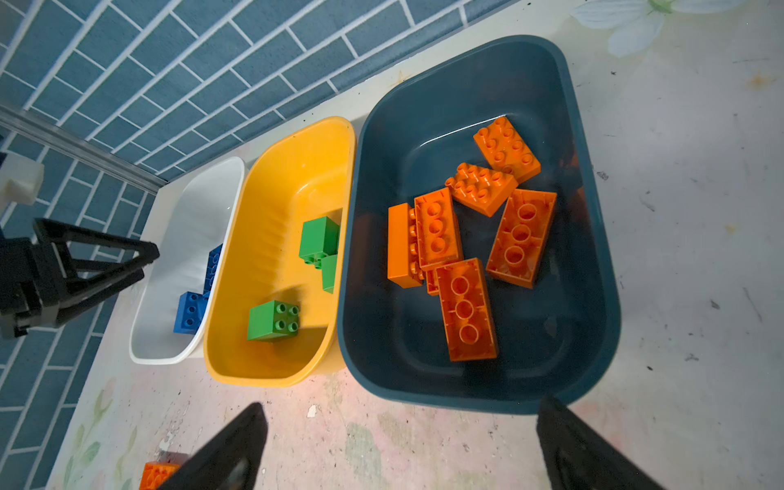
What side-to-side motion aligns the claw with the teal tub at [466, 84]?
6.3 centimeters to the right
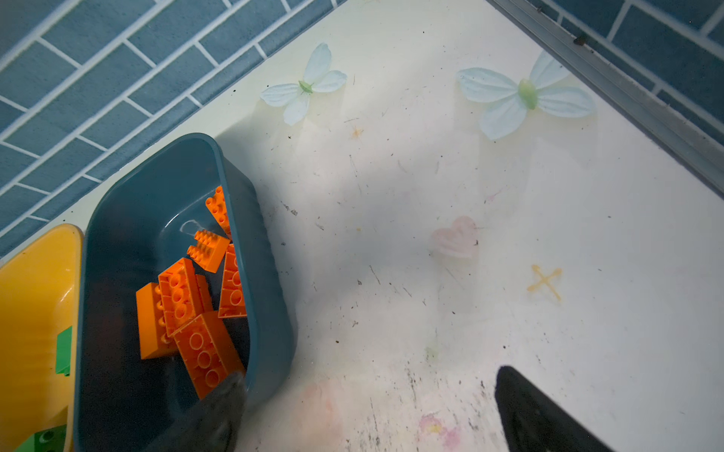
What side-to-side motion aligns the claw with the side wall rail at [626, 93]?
25.2 centimeters to the right
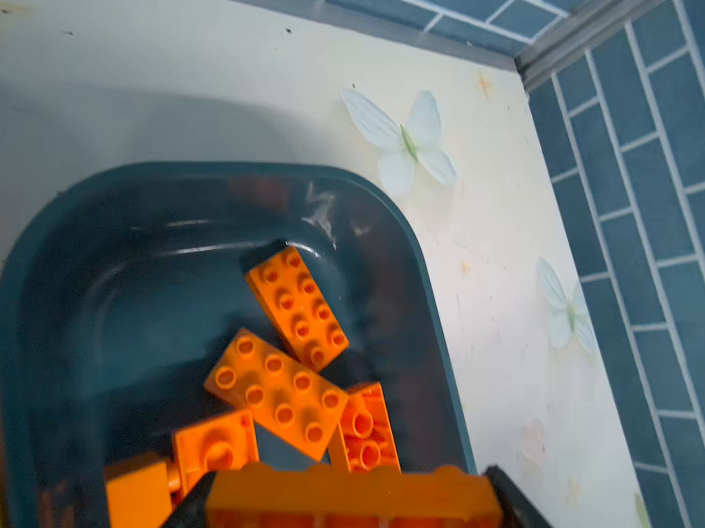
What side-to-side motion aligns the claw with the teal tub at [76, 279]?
11.0 centimeters to the left
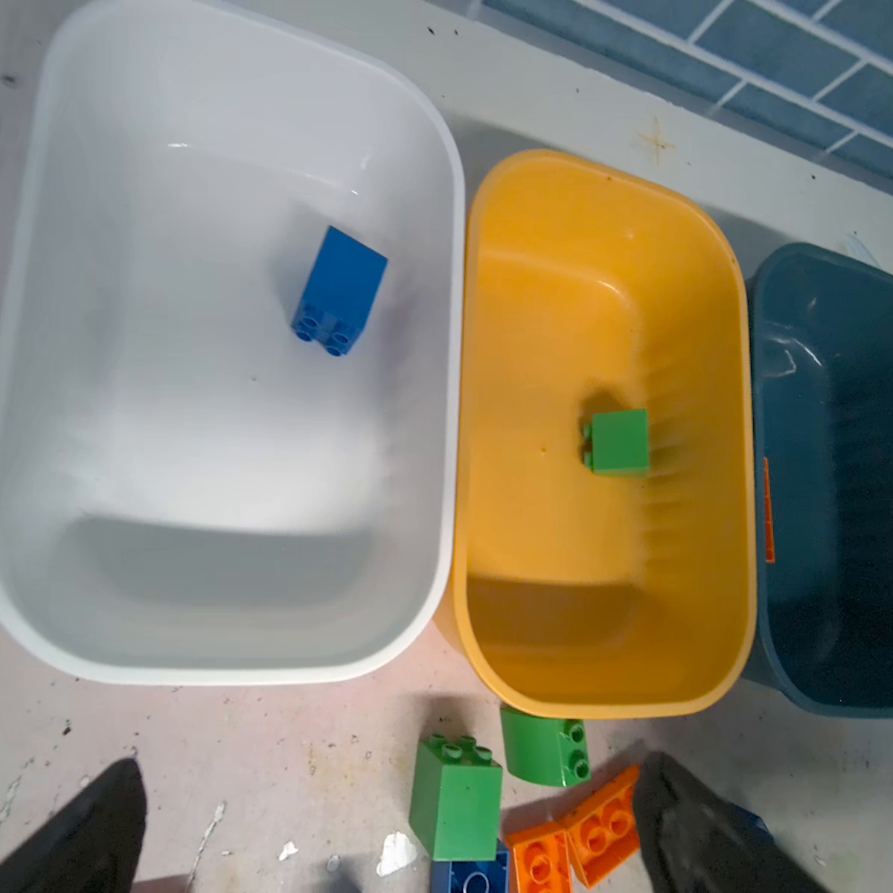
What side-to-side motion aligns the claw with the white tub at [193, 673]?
6.4 centimeters to the left
